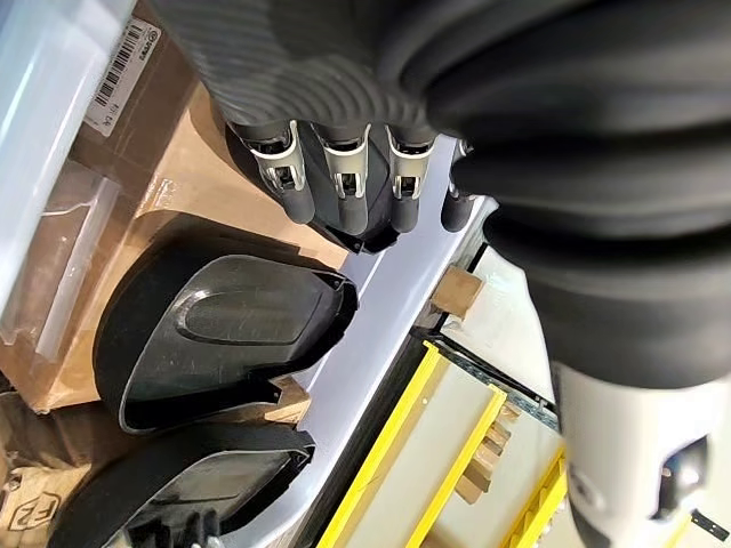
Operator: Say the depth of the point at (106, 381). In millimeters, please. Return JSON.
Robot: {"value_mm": 268}
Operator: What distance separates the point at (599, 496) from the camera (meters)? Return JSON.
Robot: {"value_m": 0.069}
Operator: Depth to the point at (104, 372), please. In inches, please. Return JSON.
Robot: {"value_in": 10.6}
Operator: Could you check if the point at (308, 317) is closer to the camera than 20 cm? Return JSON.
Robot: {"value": false}
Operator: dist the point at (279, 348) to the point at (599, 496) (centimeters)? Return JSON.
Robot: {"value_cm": 38.5}
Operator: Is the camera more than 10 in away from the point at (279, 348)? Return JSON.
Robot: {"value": true}
